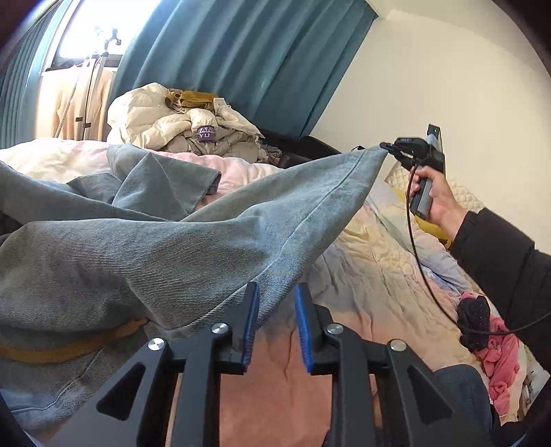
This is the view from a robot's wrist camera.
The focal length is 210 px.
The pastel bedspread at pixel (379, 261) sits 0.601m from the camera.
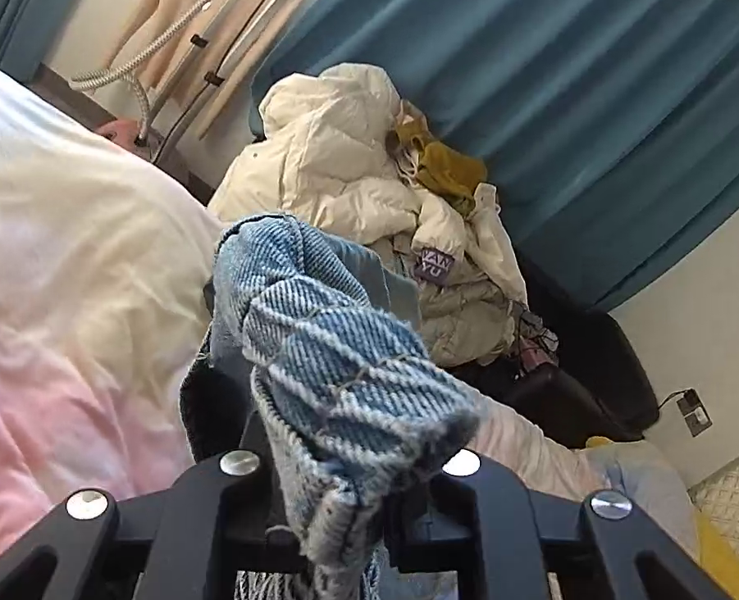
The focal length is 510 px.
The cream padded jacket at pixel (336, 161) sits 1.097m from the camera.
